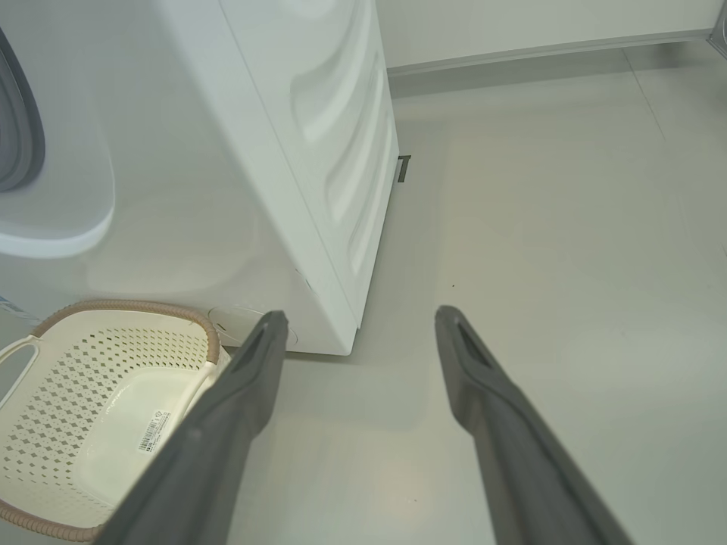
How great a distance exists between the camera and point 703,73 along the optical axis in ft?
2.28

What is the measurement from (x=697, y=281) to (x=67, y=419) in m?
0.85

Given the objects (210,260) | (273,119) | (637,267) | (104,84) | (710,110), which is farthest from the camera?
(710,110)

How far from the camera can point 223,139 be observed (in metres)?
0.23

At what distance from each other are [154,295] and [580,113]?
31.22 inches

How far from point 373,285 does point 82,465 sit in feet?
1.55

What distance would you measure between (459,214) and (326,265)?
0.31m

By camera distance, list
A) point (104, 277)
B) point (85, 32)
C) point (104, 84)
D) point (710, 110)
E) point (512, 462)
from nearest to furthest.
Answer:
point (512, 462) → point (85, 32) → point (104, 84) → point (104, 277) → point (710, 110)

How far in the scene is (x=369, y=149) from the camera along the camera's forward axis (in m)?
0.52

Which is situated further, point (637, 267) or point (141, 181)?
point (637, 267)

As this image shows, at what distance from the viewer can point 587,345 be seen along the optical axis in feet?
1.45

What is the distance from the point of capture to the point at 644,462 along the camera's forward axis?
357 millimetres

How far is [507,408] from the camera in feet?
0.25

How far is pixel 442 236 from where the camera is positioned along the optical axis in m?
0.59

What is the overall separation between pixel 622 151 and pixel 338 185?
0.52 metres

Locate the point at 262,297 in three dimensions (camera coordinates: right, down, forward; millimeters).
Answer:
(-104, 27, 387)

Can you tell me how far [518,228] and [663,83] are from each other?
0.48 m

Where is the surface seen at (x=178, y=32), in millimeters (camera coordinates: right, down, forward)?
(-95, -124, 187)

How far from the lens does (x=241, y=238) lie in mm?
308

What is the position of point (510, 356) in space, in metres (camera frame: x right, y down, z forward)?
(0.179, 0.103, 0.453)

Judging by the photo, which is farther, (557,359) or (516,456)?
(557,359)

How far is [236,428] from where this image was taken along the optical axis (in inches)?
2.89

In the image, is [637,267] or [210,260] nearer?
[210,260]
